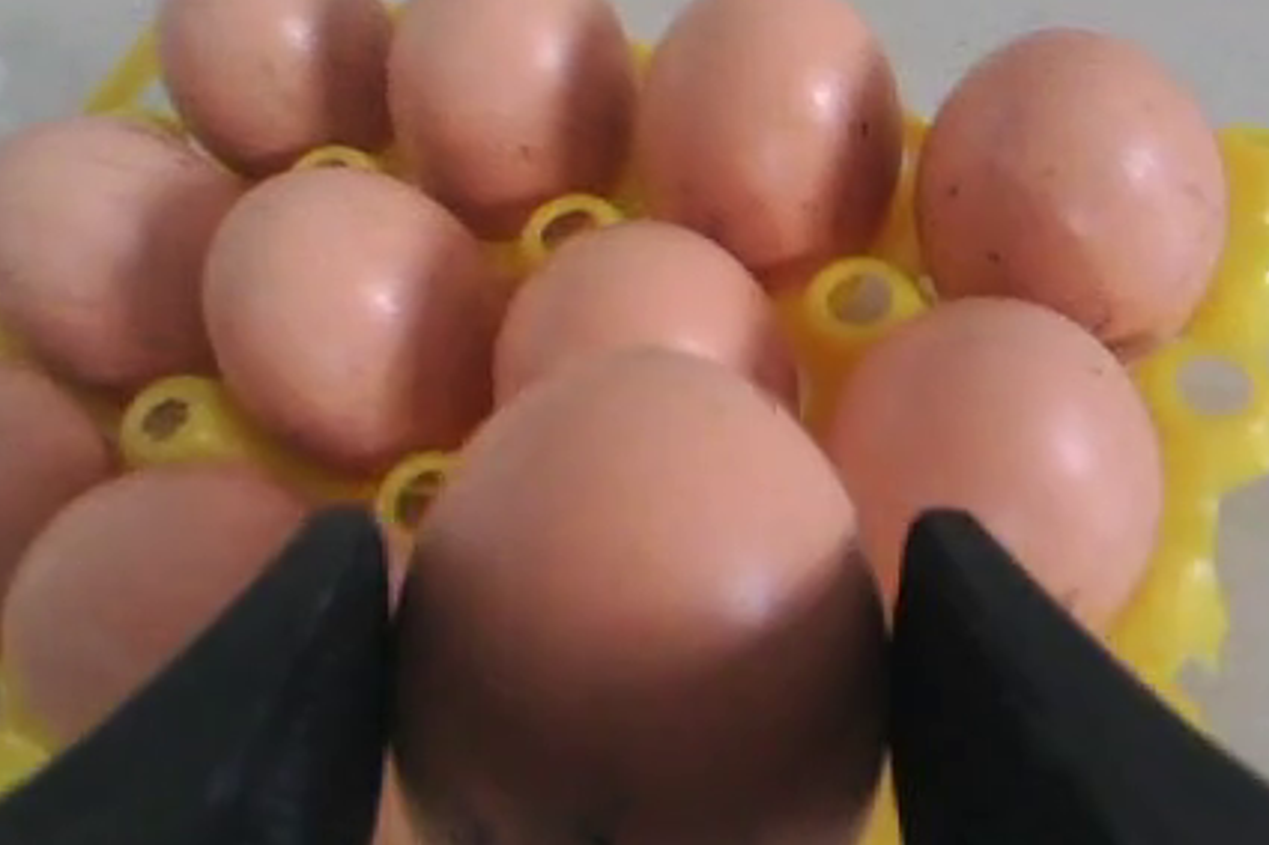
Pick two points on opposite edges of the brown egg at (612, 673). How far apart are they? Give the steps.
Physical span: about 3.6 cm
Opposite edges: (399, 666), (883, 683)
Apparent span = sqrt((883 - 399)^2 + (683 - 666)^2) = 484 px
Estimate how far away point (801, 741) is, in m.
0.082
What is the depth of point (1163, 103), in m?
0.192
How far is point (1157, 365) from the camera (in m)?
0.192
